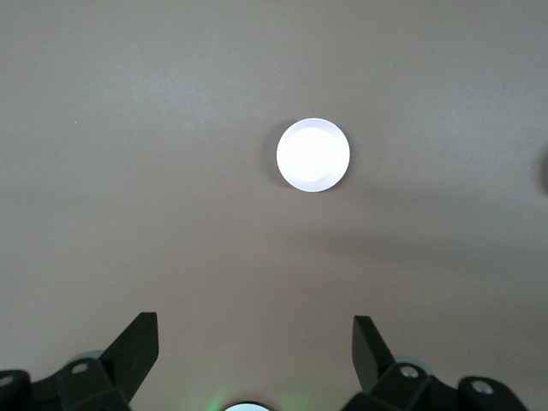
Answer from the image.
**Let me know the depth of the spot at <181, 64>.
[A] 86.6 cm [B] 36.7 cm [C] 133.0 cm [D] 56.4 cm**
D

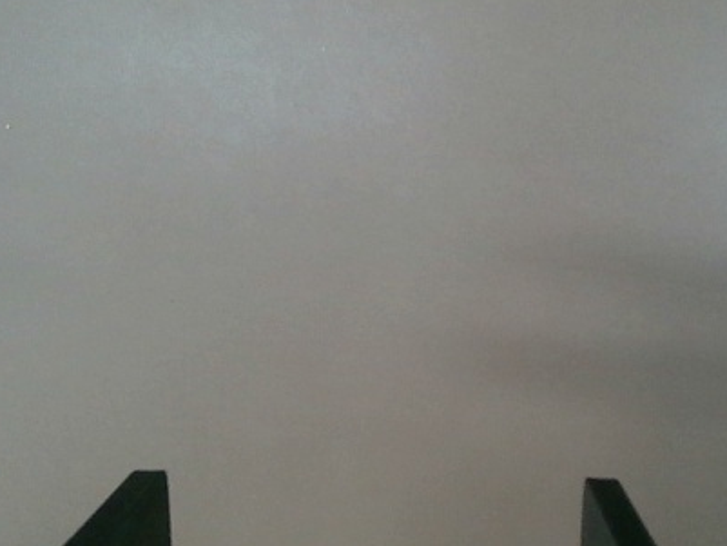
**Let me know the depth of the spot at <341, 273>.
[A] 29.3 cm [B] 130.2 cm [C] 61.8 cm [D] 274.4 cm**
C

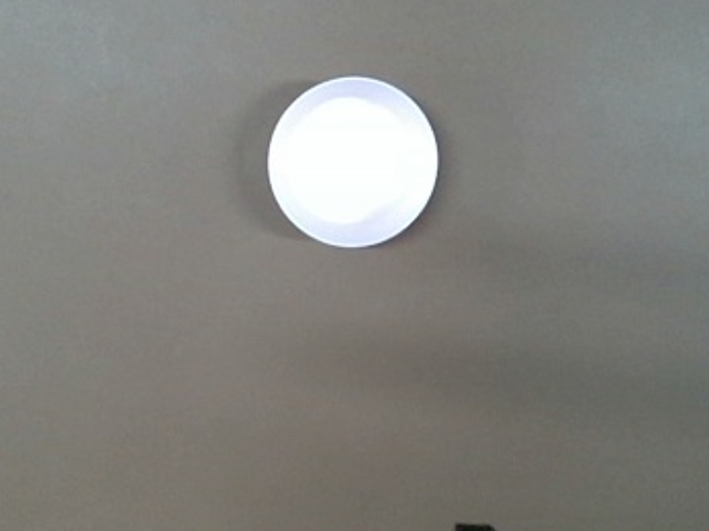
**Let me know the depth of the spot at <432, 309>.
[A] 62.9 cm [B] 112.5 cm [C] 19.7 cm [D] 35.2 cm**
A

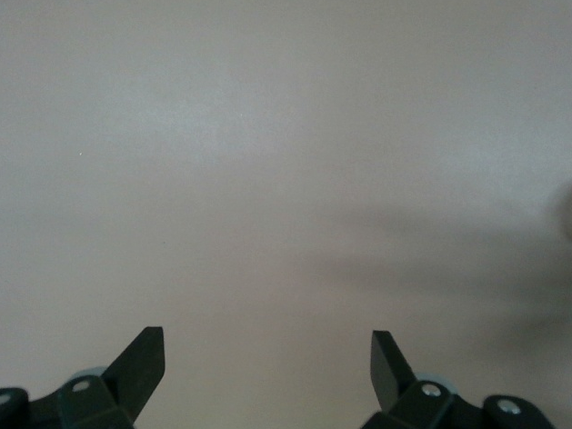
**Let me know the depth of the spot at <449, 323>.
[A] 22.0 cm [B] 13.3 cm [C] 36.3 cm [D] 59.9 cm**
D

